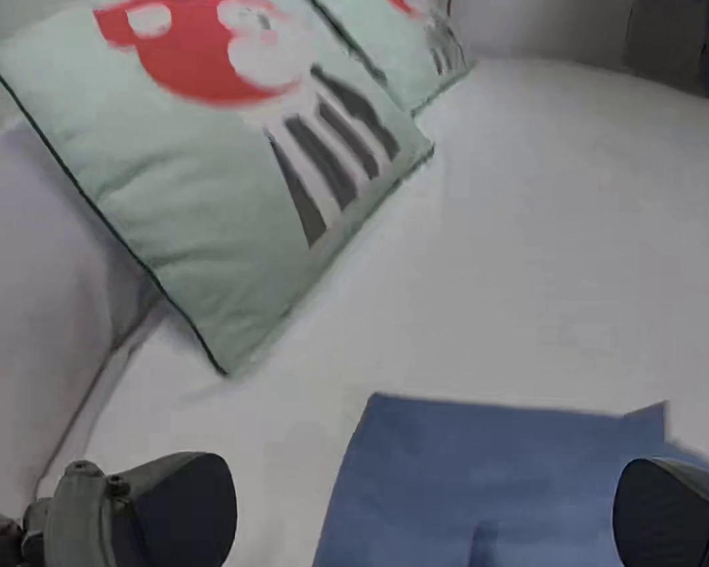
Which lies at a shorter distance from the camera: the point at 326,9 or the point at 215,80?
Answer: The point at 215,80.
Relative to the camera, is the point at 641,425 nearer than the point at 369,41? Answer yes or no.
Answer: Yes.
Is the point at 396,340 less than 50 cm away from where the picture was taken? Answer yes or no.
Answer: Yes.
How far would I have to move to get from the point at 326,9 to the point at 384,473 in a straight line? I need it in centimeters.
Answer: Approx. 72 cm.
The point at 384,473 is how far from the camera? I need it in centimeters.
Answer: Approx. 24 cm.
